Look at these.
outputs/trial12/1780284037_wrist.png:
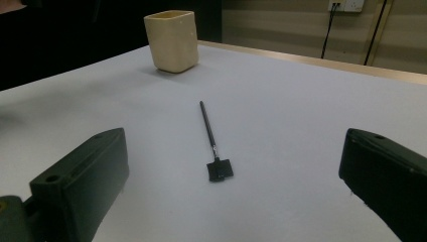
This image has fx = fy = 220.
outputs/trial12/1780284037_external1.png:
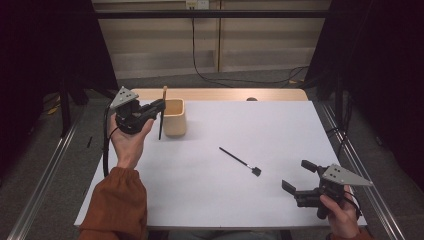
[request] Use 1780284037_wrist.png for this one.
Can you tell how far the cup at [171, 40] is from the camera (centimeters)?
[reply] 42.0
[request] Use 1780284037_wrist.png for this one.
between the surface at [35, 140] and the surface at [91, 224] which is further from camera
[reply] surface at [35, 140]
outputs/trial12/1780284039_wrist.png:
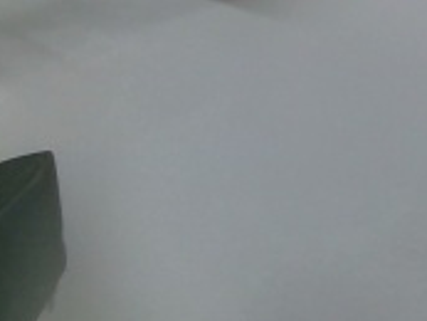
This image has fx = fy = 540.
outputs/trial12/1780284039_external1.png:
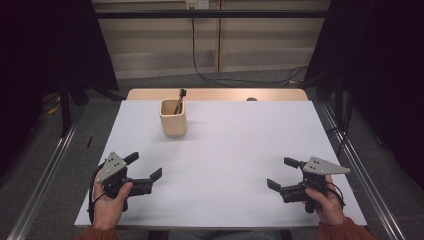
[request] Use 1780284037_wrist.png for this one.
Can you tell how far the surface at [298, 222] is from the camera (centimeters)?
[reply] 17.9
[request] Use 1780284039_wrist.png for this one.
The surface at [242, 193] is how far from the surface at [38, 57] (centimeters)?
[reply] 21.0
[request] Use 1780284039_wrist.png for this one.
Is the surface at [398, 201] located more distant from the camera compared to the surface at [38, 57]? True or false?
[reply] false
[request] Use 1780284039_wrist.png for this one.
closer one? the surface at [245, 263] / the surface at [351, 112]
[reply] surface at [245, 263]
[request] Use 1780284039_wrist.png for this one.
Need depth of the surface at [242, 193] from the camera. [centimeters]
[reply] 24.8
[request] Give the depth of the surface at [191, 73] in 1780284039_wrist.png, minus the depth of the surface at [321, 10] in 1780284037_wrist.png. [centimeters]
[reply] -96.9
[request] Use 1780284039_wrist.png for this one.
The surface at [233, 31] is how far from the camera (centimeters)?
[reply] 37.1
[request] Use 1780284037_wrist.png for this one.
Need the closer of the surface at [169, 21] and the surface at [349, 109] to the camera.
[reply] surface at [349, 109]
